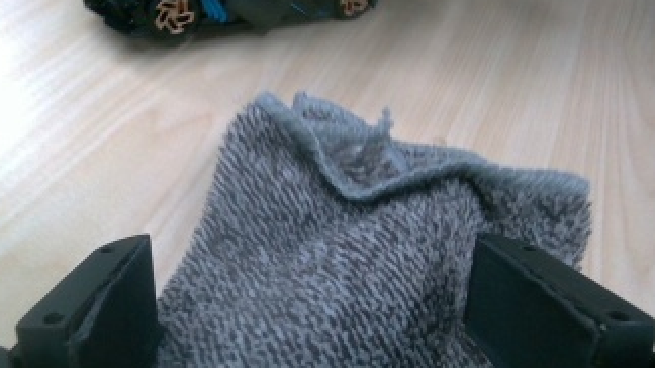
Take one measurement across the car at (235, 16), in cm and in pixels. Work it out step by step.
Real size ≈ 12.4 cm
Edges: (102, 16), (358, 16)
Size in pixels = 358 − 102 = 256 px
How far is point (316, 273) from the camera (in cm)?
10.0
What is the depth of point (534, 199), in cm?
11.1
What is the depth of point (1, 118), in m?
0.173
